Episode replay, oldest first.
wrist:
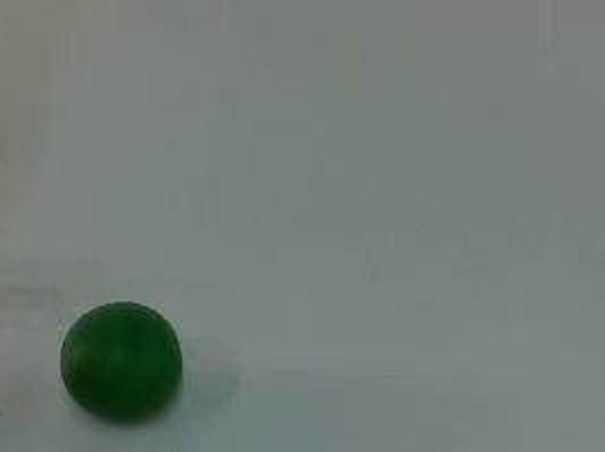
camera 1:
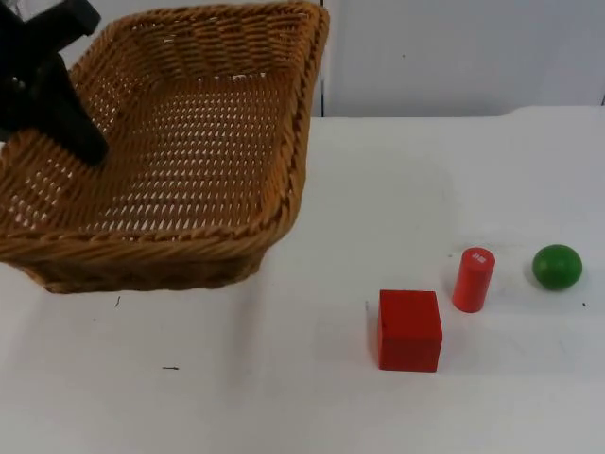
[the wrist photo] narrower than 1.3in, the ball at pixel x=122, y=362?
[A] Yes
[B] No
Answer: [B]
